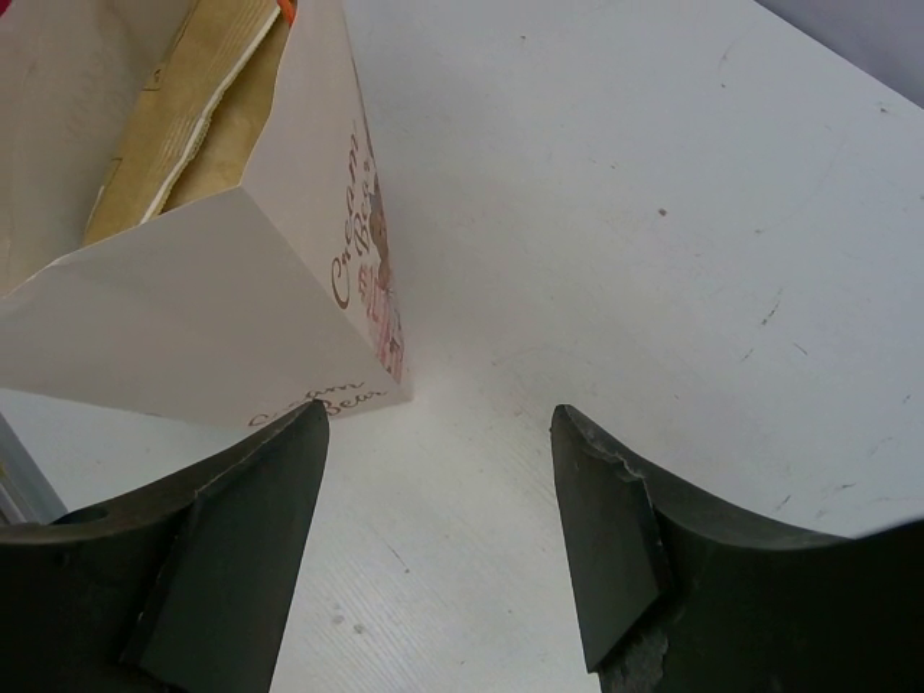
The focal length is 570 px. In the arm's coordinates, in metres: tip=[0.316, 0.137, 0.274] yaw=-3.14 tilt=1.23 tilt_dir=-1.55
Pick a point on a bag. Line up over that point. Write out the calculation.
Bag: pixel (241, 306)
Where the gripper would land: (473, 501)
Gap right in the image ≈ -0.080 m
Gap up in the image ≈ 0.053 m
Image right, in the arm's axes = (cos(yaw), sin(yaw)) = (cos(-3.14), sin(-3.14)) = (-1.000, -0.002)
Image up, in the arm's axes = (-sin(yaw), cos(yaw)) = (0.002, -1.000)
Move = gap right × image right + gap up × image up = -0.080 × (-1.000, -0.002) + 0.053 × (0.002, -1.000) = (0.080, -0.053) m
Goal = tip + move = (0.316, 0.137) + (0.080, -0.053) = (0.396, 0.084) m
Distance to move = √(0.080² + (-0.053)²) = 0.096 m
Lined up to begin with (within 0.02 m)? 0.096 ≥ 0.02, so no
